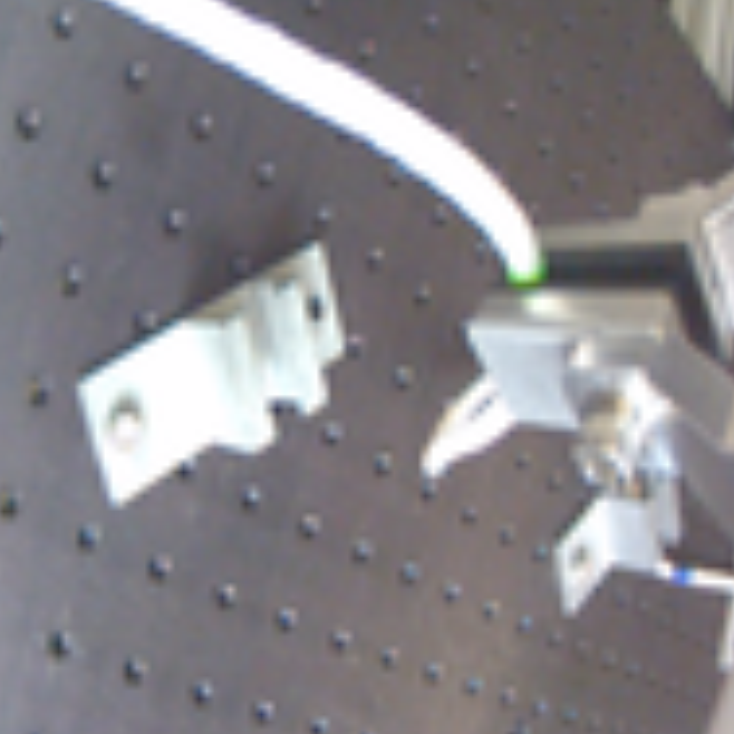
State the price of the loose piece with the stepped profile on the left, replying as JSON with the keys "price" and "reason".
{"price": null, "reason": "The price can't be told from the photo."}
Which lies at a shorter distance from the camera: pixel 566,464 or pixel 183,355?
The closer one is pixel 183,355.
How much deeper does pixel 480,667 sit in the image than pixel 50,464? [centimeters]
That's about 11.2 centimeters.
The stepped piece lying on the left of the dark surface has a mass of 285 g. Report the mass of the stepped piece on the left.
The stepped piece on the left has a mass of 285 g.
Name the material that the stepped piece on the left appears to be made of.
Apparently metal.
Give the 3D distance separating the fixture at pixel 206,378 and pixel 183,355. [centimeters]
About 0.8 centimeters.
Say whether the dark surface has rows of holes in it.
Yes, it does.
